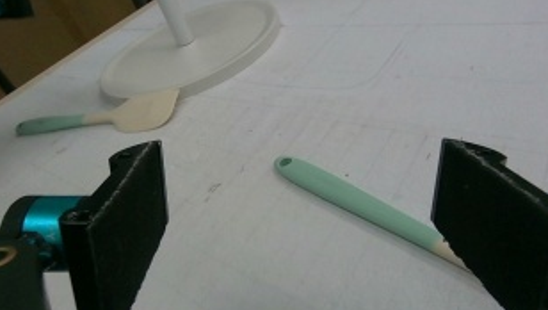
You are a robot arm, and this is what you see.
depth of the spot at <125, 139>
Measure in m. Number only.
0.326
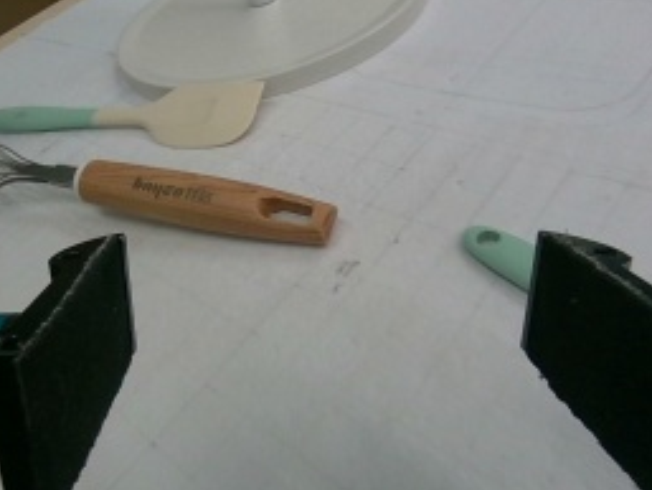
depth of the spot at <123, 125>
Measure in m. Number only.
0.304
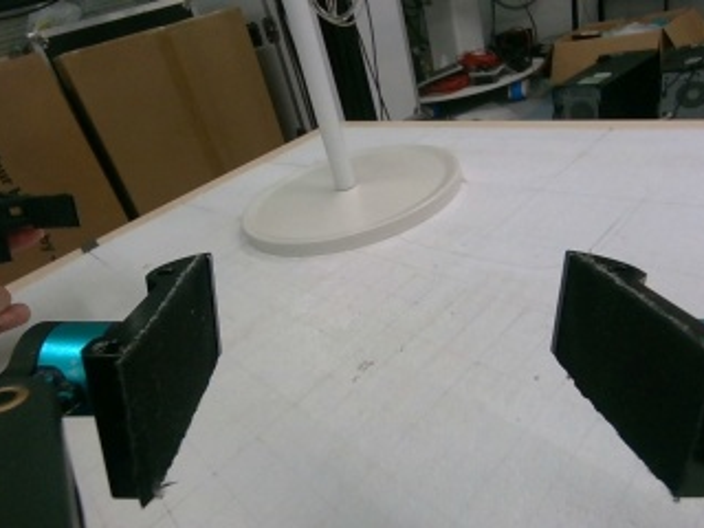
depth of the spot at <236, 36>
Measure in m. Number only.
1.994
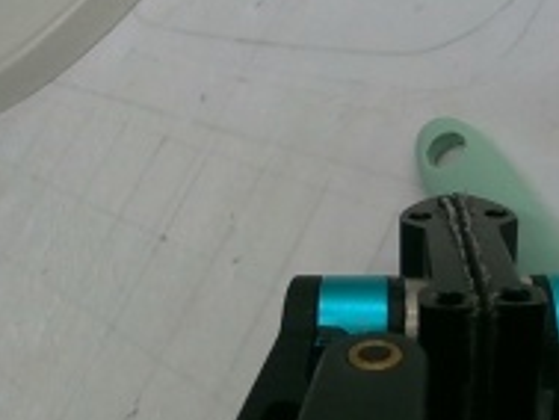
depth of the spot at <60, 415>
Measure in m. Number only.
0.156
